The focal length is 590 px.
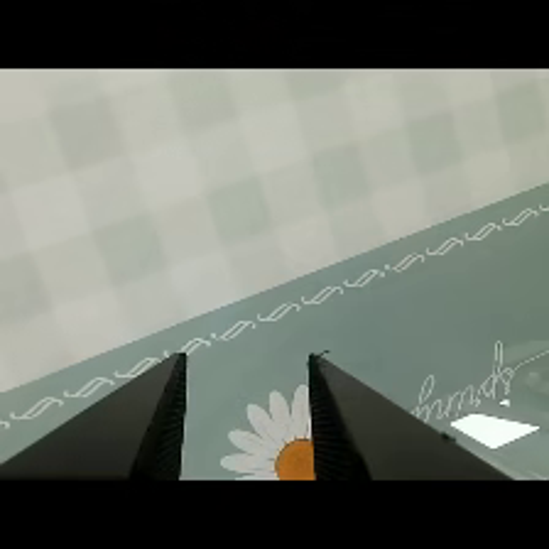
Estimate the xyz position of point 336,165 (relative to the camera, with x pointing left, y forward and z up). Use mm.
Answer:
(-57, 413, 83)

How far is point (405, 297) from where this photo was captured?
1.431ft

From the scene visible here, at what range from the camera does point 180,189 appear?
15.26 inches

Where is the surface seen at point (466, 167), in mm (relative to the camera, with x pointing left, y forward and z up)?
(-157, 439, 87)

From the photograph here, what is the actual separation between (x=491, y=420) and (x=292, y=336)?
0.182 m

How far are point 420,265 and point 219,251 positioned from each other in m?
0.152

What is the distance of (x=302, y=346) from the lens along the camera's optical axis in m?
0.419

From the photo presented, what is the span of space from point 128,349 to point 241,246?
10.2 centimetres

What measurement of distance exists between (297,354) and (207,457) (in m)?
0.096

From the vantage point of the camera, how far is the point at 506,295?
0.459m

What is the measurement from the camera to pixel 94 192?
0.374 meters

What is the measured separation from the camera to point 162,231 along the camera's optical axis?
38.7 centimetres

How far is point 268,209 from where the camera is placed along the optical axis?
0.404 metres

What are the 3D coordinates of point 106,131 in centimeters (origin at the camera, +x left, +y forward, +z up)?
(9.4, 37.3, 9.7)

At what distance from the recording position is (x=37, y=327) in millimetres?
374

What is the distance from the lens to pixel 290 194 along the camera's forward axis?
1.335 ft

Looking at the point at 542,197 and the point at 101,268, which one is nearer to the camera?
the point at 101,268

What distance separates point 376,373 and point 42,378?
0.233m

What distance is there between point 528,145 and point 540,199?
1.69 inches
